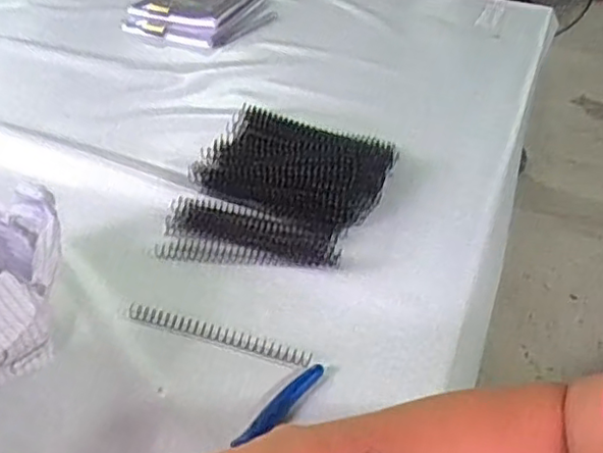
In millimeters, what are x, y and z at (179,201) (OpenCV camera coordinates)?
(-120, -25, 635)

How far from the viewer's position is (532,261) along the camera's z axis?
1.781m

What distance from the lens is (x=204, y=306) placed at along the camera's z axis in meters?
0.545

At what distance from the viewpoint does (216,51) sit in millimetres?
944

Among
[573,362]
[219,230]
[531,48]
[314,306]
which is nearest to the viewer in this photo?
[314,306]

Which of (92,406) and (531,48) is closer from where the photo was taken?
(92,406)

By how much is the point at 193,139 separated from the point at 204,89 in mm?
131

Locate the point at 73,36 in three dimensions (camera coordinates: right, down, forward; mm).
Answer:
(-340, -284, 961)

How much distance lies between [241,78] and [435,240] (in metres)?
0.390

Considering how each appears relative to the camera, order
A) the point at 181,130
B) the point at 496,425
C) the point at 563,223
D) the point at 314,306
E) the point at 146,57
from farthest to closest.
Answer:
the point at 563,223
the point at 146,57
the point at 181,130
the point at 314,306
the point at 496,425

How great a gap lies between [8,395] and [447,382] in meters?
0.326

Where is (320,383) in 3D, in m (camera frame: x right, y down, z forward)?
(0.014, 0.117, 0.485)

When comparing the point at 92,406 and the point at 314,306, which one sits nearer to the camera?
the point at 92,406

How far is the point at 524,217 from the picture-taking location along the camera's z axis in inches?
74.97

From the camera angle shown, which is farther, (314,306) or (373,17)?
(373,17)

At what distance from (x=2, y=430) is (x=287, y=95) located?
0.570m

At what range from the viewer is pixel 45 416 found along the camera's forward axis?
1.490ft

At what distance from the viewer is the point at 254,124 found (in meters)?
0.685

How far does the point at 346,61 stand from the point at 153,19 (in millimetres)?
304

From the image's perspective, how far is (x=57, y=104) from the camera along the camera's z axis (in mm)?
800

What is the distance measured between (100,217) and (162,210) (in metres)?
0.061

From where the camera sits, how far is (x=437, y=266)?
0.604m

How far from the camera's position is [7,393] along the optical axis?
0.465 meters
